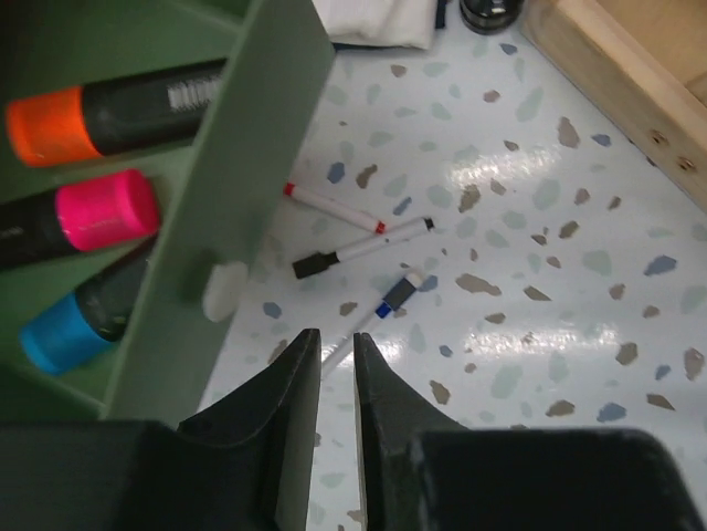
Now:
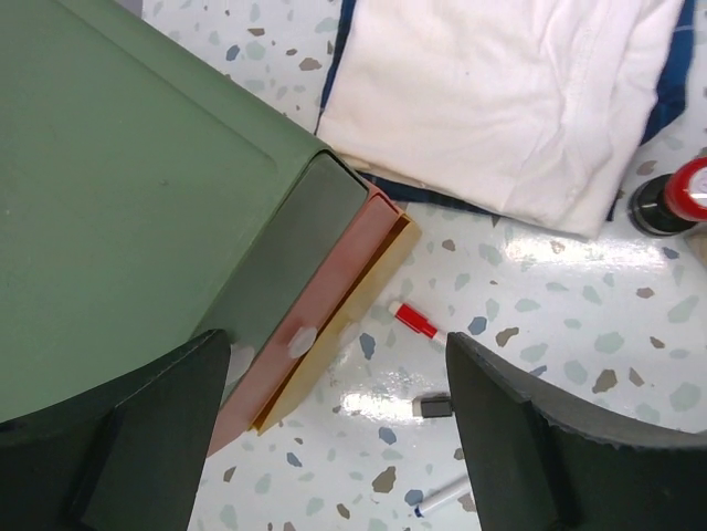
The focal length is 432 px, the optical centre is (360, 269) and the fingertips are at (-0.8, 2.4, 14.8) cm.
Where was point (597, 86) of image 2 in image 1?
out of view
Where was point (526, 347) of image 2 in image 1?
[388, 183]
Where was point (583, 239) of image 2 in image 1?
[421, 53]
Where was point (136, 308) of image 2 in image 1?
out of view
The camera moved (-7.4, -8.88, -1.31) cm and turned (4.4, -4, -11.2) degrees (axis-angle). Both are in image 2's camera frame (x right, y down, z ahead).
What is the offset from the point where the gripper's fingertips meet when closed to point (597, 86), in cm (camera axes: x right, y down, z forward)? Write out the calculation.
Same point in image 1: out of view, so can't triangulate
Depth by eye ≈ 28.5 cm
Right of the camera ≈ 15.8 cm
Down from the camera ≈ -12.2 cm
Offset = (right, down, depth) - fingertips = (15.8, -12.2, 28.5) - (-0.8, 2.4, 14.8) = (16.6, -14.6, 13.7) cm
Between the fingers? no
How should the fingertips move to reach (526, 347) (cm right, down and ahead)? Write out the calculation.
Same point in image 1: (388, 183)
Lens distortion: small
Without the rotation = (388, 183) rotated by (-4.4, 4, 11.2) degrees = (431, 226)
Parallax in y = 226 - 347 = -121 px
Pixels from centre = 226 - 269 = -43 px
Depth = (focal length × move down - pixels from centre × move ahead) / parallax = (432 × (-8.88) - (-43) × (-1.31)) / (-121) = (-3836.16 - 56.33) / (-121) = -3892.49 / (-121) = 32.2 cm
Right of the camera = (x - centre x) × depth / focal length = (526 - 360) × 32.2 / 432 = 12.4 cm
Down from the camera = (y - centre y) × depth / focal length = (347 - 269) × 32.2 / 432 = 5.8 cm
Offset = (right, down, depth) - fingertips = (12.4, 5.8, 32.2) - (-0.8, 2.4, 14.8) = (13.2, 3.4, 17.4) cm
Between the fingers? no
